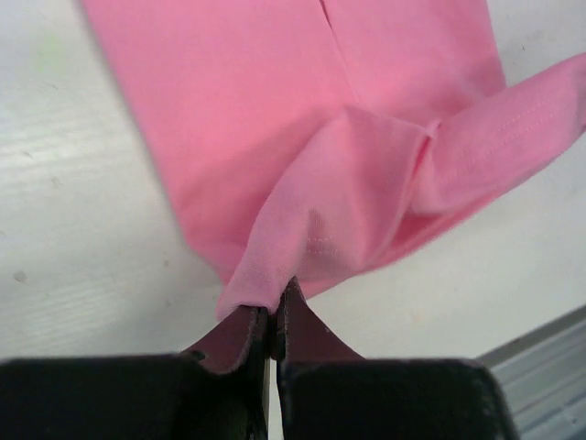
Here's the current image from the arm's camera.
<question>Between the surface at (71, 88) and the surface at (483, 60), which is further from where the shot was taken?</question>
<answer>That would be the surface at (483, 60).</answer>
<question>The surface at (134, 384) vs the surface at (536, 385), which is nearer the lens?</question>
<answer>the surface at (134, 384)</answer>
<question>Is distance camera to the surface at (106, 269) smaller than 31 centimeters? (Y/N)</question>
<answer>Y.</answer>
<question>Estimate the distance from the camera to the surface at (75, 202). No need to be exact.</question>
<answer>17 centimeters from the camera.</answer>
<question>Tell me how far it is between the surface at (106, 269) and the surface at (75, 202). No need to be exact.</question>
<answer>It comes to 4 centimeters.</answer>
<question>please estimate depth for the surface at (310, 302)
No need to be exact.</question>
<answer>Looks like 21 centimeters.</answer>
